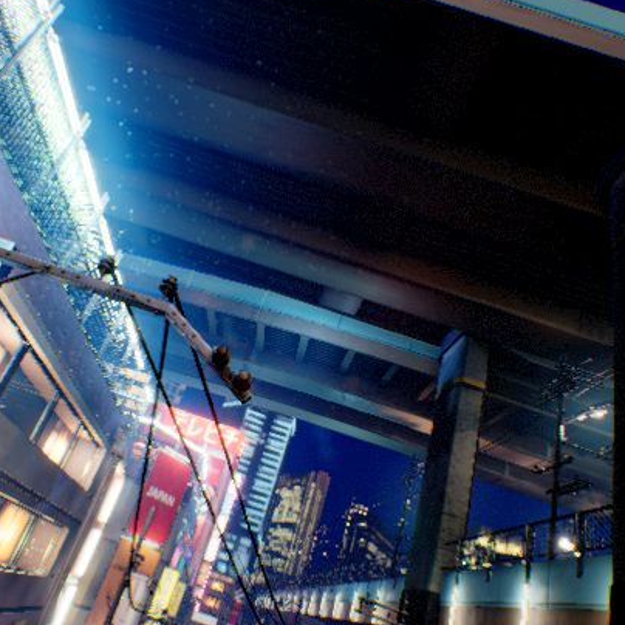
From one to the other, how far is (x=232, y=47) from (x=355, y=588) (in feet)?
107

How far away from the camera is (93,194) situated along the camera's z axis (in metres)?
11.4

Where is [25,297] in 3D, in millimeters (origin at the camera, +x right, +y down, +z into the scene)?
(-5687, -269, 9409)

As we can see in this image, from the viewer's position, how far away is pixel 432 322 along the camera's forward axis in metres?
30.7

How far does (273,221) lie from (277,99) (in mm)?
6730

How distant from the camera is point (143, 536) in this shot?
16.4 m

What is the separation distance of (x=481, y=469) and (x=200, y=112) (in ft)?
110

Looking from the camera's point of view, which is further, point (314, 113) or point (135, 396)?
point (135, 396)

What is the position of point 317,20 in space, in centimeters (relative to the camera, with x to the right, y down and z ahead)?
(4, -995, 1882)

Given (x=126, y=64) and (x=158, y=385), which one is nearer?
(x=158, y=385)

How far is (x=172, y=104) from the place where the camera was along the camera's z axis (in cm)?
2069

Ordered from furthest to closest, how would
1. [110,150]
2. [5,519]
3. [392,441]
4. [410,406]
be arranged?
1. [392,441]
2. [410,406]
3. [110,150]
4. [5,519]

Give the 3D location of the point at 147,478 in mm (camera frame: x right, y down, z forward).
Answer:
(-8424, 8475, 23606)

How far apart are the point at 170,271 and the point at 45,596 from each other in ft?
75.8

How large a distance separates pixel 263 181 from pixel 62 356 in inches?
615

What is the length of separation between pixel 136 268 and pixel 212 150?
1353 centimetres

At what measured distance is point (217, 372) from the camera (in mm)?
3759

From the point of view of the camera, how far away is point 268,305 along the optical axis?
33768 millimetres

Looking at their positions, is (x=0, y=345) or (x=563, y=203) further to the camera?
(x=563, y=203)

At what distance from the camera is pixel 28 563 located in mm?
14891

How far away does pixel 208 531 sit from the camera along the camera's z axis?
68.8 m

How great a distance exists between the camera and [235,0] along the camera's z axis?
62.0ft

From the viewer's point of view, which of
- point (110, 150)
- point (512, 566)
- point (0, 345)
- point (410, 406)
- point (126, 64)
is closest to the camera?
point (0, 345)
